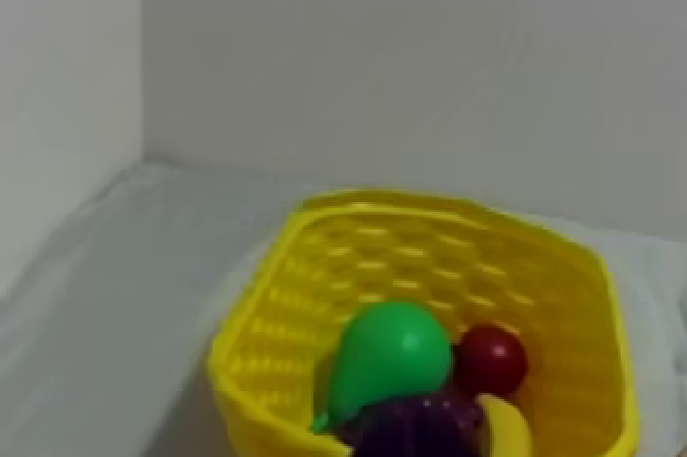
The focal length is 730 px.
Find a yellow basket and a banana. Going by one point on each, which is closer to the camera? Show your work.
Yellow basket: pixel (373, 246), depth ≈ 45.9 cm
Banana: pixel (504, 439), depth ≈ 38.0 cm
Compare the depths: 38.0 < 45.9
Closer: banana
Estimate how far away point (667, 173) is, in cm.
68.0
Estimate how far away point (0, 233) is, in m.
0.512
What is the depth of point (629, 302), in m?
0.591
